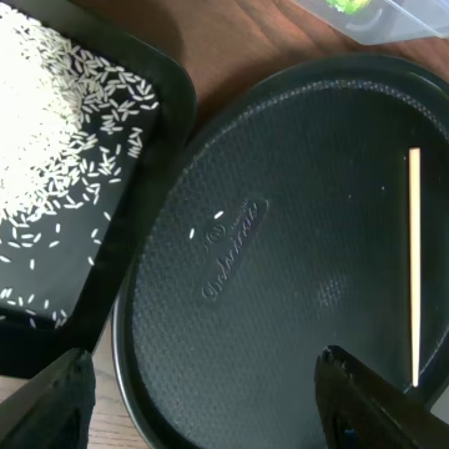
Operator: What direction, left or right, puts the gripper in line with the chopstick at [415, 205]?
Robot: right
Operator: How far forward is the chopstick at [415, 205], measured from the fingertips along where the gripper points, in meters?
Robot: 0.246 meters
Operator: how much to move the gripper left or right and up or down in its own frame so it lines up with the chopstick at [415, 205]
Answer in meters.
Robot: right 0.179 meters; down 0.063 meters
